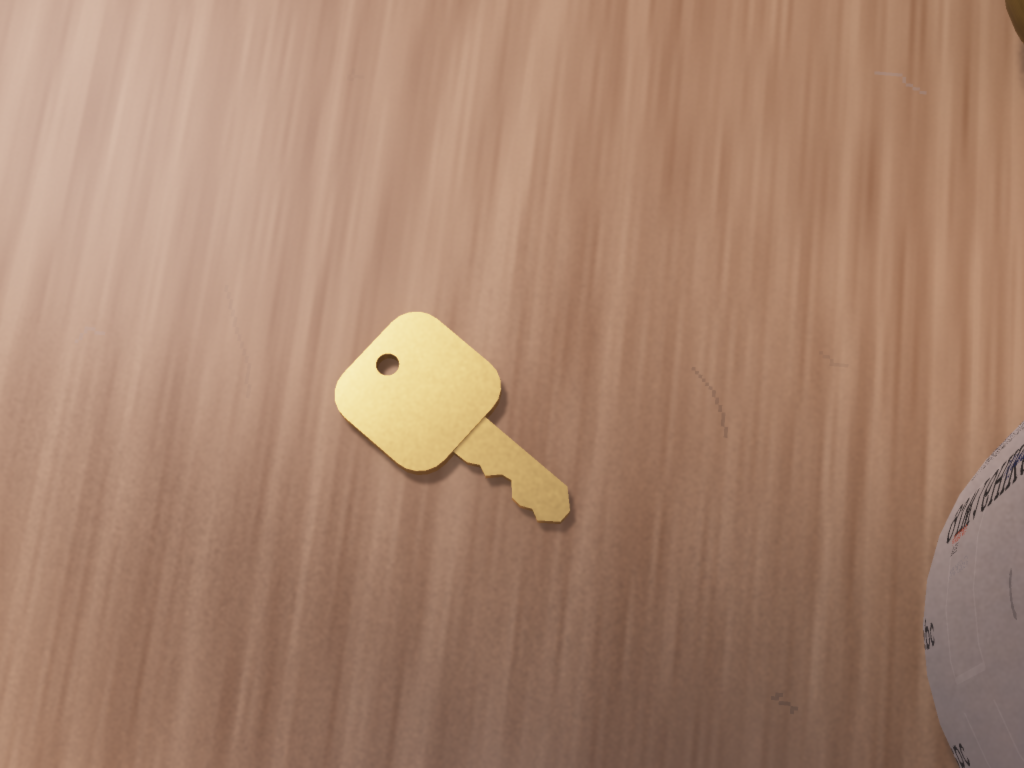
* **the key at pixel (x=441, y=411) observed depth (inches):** 10.8
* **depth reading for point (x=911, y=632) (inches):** 10.3
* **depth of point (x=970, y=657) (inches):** 9.0
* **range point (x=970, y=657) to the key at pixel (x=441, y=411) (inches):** 3.7
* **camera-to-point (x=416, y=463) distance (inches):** 10.7
